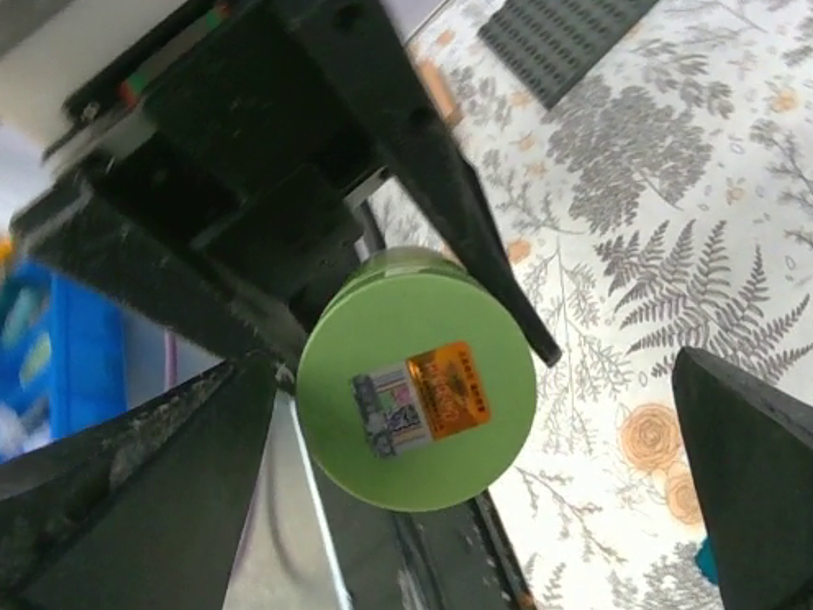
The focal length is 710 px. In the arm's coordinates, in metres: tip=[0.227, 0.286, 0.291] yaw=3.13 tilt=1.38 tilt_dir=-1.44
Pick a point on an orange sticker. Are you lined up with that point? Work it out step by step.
Orange sticker: at (426, 397)
Where the gripper would land if lowered straight down: (471, 362)
Gap right in the image ≈ -0.005 m
Gap up in the image ≈ -0.009 m
Image right, in the arm's axes = (cos(yaw), sin(yaw)) = (cos(3.13), sin(3.13)) = (-1.000, 0.012)
Image up, in the arm's axes = (-sin(yaw), cos(yaw)) = (-0.012, -1.000)
Move = gap right × image right + gap up × image up = -0.005 × (-1.000, 0.012) + (-0.009) × (-0.012, -1.000) = (0.005, 0.009) m
Goal = tip + move = (0.227, 0.286) + (0.005, 0.009) = (0.232, 0.295) m
Distance to move = √(0.005² + 0.009²) = 0.010 m
Lined up (within 0.02 m)? 0.010 < 0.02, so yes
